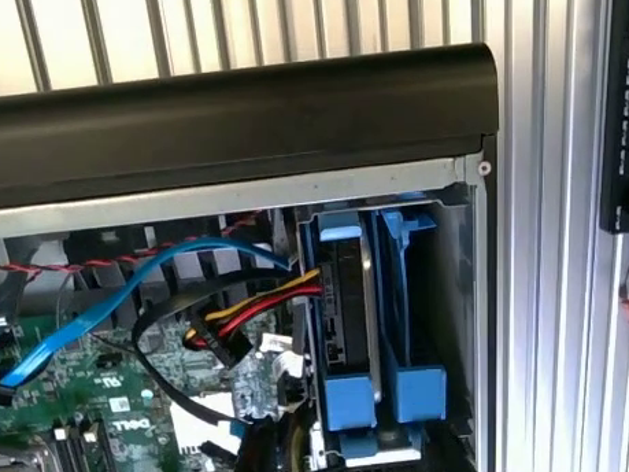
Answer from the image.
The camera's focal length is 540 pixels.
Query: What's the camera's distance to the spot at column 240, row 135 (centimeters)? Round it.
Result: Approx. 19 cm
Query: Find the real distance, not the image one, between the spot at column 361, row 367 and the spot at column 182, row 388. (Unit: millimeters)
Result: Approx. 195 mm
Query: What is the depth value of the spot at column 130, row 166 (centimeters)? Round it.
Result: Approx. 19 cm
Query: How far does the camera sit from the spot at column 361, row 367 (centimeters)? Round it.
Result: Approx. 24 cm
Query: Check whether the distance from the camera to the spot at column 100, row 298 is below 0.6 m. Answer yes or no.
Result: Yes
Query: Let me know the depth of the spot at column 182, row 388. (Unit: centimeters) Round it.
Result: Approx. 39 cm
